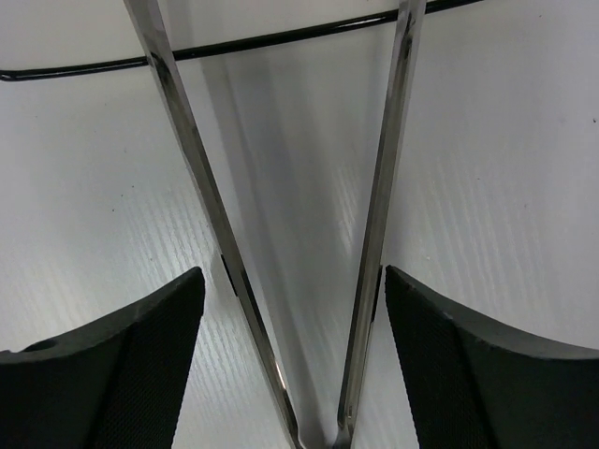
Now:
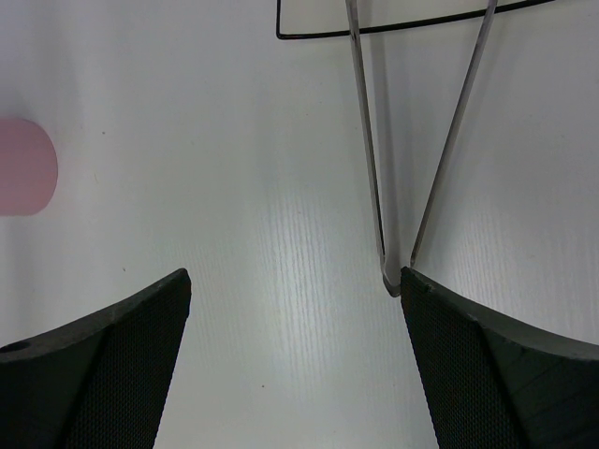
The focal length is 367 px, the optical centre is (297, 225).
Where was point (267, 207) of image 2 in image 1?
hidden
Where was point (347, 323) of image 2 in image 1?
out of view
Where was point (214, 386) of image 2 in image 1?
out of view
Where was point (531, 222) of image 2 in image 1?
hidden
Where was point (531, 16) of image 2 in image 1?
[457, 21]
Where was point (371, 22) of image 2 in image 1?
[197, 36]
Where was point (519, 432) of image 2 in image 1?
on the gripper
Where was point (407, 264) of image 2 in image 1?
[334, 427]
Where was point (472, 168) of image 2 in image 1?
[406, 269]
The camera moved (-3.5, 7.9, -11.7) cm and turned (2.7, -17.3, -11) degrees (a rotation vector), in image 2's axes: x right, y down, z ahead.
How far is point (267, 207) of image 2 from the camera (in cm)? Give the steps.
Match in image 1: hidden, so can't triangulate
Estimated depth ≈ 30.8 cm
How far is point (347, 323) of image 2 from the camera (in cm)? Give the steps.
Match in image 1: out of view, so can't triangulate
Estimated depth ≈ 29.3 cm
